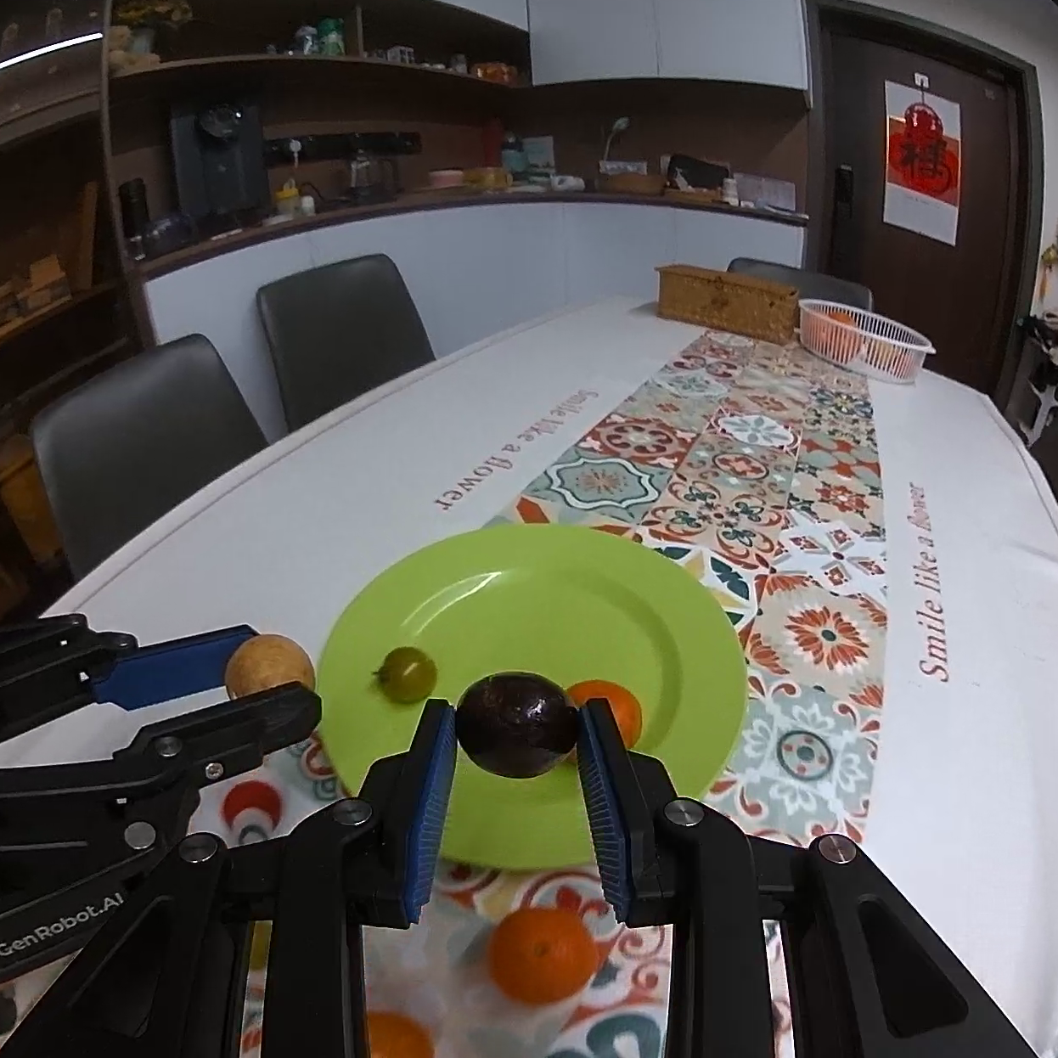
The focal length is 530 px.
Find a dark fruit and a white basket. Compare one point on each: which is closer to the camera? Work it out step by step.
Dark fruit: at (515, 721), depth ~ 11.1 cm
White basket: at (864, 341), depth ~ 64.5 cm
Compare the depths: 11.1 < 64.5
Closer to the camera: dark fruit
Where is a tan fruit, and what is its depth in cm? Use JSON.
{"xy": [261, 663], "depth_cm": 13.9}
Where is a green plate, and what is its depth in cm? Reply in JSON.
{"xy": [558, 602], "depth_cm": 30.9}
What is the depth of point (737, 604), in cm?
30.9
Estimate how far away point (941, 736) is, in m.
0.22
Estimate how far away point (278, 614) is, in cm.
32.2
